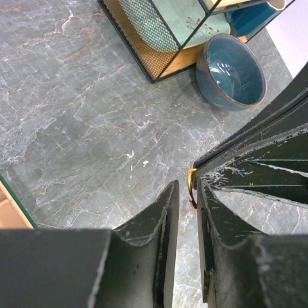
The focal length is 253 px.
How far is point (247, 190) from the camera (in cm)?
15.4
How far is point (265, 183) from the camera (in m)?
0.152
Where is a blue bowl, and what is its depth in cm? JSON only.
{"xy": [231, 71], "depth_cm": 49.3}
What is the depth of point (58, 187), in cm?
29.7
